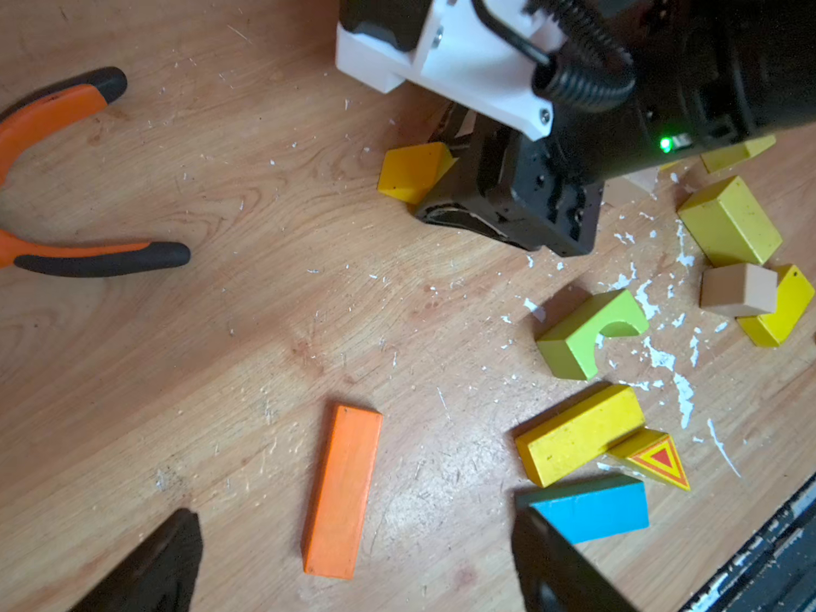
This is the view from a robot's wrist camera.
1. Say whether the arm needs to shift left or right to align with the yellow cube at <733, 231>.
right
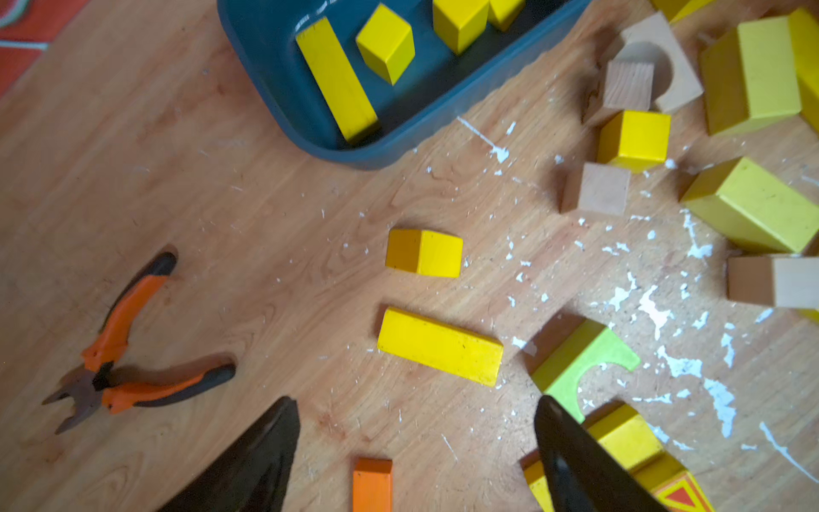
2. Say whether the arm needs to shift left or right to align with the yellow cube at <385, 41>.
left
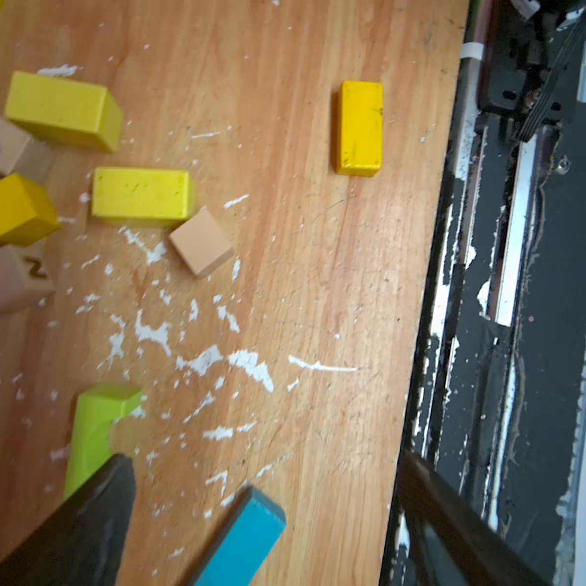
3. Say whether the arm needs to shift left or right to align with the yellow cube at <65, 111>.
left
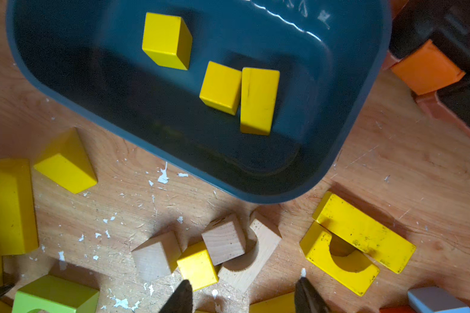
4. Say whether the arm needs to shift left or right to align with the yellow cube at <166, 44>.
left
